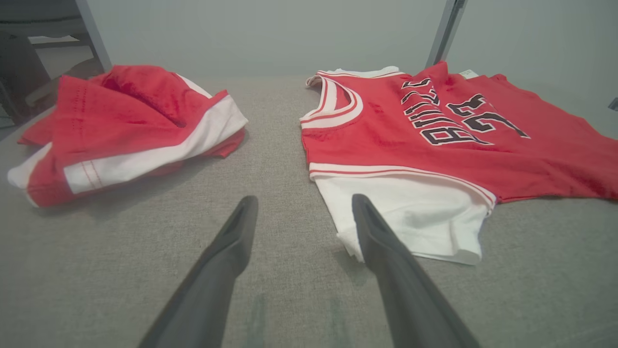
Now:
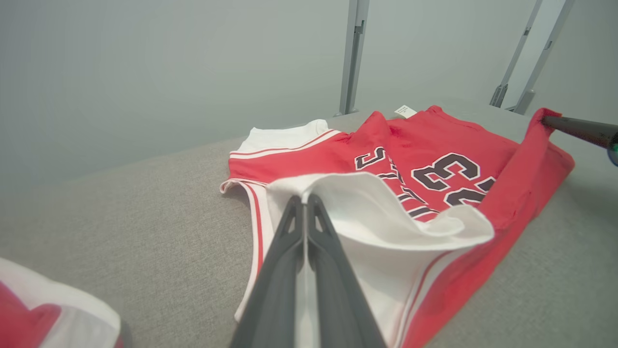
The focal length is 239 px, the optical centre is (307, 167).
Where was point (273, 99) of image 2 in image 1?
[360, 59]
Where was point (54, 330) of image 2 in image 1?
[225, 98]
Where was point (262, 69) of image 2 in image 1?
[357, 28]
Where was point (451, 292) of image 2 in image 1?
[453, 159]
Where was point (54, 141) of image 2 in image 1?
[196, 58]
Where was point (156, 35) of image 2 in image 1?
out of view
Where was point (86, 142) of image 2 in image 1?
[215, 65]
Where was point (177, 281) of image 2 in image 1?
[276, 121]
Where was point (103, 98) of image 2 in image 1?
[233, 32]
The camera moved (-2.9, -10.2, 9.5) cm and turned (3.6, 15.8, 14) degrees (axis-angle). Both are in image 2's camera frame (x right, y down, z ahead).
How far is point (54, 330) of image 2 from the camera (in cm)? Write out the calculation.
Match in image 1: (225, 98)
Lens distortion: too large to triangulate
Depth ≈ 10.3 cm
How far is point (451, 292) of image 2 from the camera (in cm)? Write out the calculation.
Match in image 1: (453, 159)
Lens distortion: small
With the camera's turn undone = (453, 159) rotated by (-3.6, -15.8, -14) degrees = (370, 150)
Parallax in y = 150 − 292 = -142 px
Pixels from centre = 150 − 167 = -17 px
Depth = (focal length × move down − pixels from centre × move ahead) ÷ parallax = (239 × (-10.2) − (-17) × 9.5) ÷ (-142) = (-2437.8 − (-161.5)) ÷ (-142) = -2276.3 ÷ (-142) = 16.0 cm
